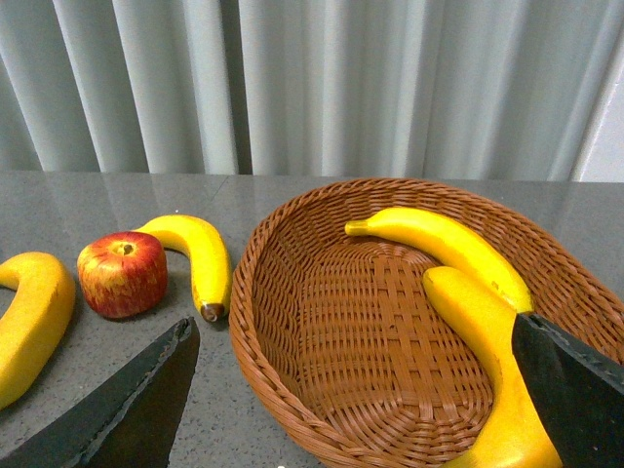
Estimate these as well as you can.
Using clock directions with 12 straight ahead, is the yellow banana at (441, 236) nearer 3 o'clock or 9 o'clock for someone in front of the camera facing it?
9 o'clock

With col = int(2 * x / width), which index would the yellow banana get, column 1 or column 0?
column 1

